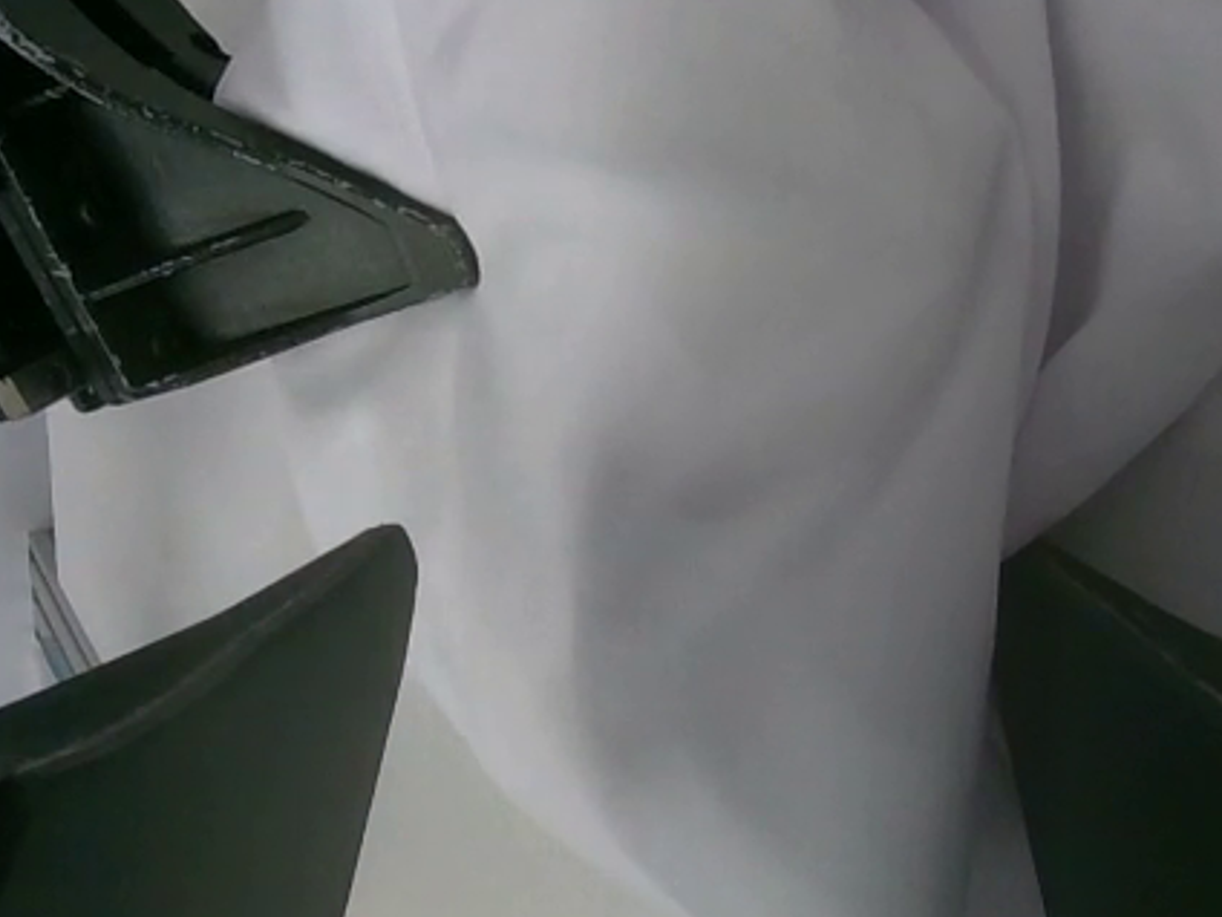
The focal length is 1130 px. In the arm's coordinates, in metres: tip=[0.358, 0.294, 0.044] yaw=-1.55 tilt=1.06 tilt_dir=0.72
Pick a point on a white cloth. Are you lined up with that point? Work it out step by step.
White cloth: pixel (886, 99)
Spot straight below the gripper: (732, 562)
Gap right in the image ≈ 0.017 m
Gap up in the image ≈ 0.060 m
Image right, in the arm's axes = (cos(yaw), sin(yaw)) = (cos(-1.55), sin(-1.55)) = (0.021, -1.000)
Image up, in the arm's axes = (-sin(yaw), cos(yaw)) = (1.000, 0.021)
Move = gap right × image right + gap up × image up = 0.017 × (0.021, -1.000) + 0.060 × (1.000, 0.021) = (0.060, -0.016) m
Target = tip + move = (0.358, 0.294) + (0.060, -0.016) = (0.418, 0.278) m
Length of the move = √(0.060² + (-0.016)²) = 0.062 m
Lined up (within 0.02 m)? 0.062 ≥ 0.02, so no
